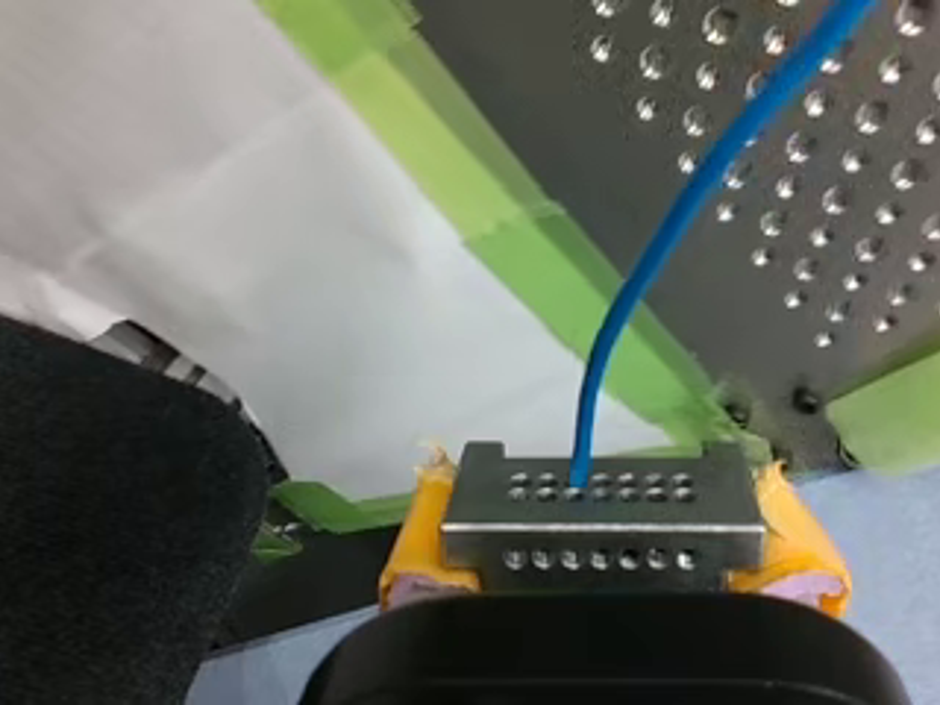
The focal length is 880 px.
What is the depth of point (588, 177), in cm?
26.7
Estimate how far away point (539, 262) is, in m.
0.303
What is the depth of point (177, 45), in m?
0.278
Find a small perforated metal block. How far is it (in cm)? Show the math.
Position in the image: (647, 530)
Edges: (445, 517), (759, 517)
Apparent size = 759 - 445 = 314 px
True size ≈ 3.9 cm
Depth = focal length * true size / apparent size = 880 * 3.9 / 314 = 10.9 cm
